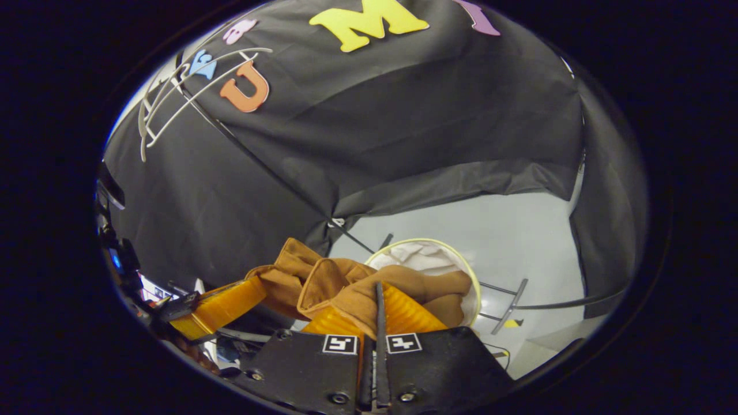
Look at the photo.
1. In this picture, how far from the camera is the pale floor near 518,230?
1) 362mm 2) 513mm 3) 728mm 4) 255mm
3) 728mm
2. In this picture, how far from the camera is the spot at 345,188?
1) 1215mm 2) 1938mm 3) 762mm
1) 1215mm
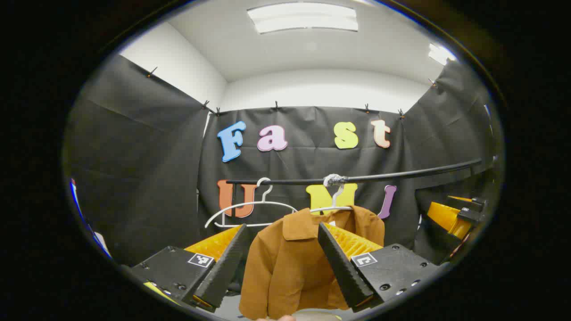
3. In this picture, how far from the camera is the spot at 241,120?
1) 497mm 2) 1086mm
2) 1086mm
4. In this picture, how far from the camera is the rust-brown shirt near 290,267?
1) 238mm 2) 137mm
1) 238mm
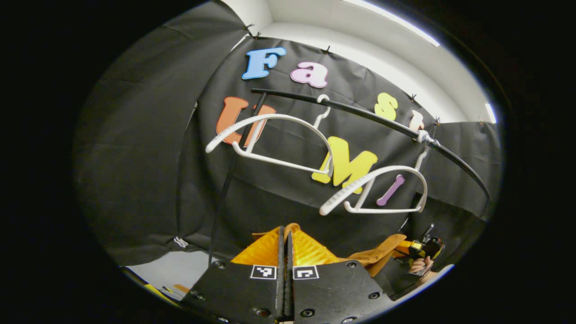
5. In this picture, how far from the camera is the dark rail near 360,112?
1) 235mm 2) 916mm 3) 464mm 4) 119mm
1) 235mm
6. In this picture, how far from the camera is the orange-brown garment near 310,250?
1) 90mm 2) 189mm 3) 43mm
1) 90mm
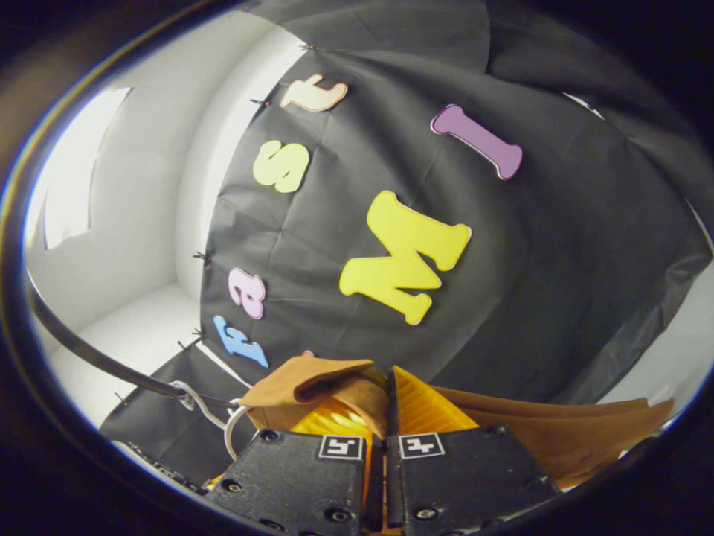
7. In this picture, how far from the camera is the spot at 525,316?
1) 604mm 2) 328mm 3) 178mm 4) 1113mm
1) 604mm
8. In this picture, how far from the camera is the spot at 472,155?
1) 1487mm 2) 916mm 3) 564mm 4) 2417mm
3) 564mm
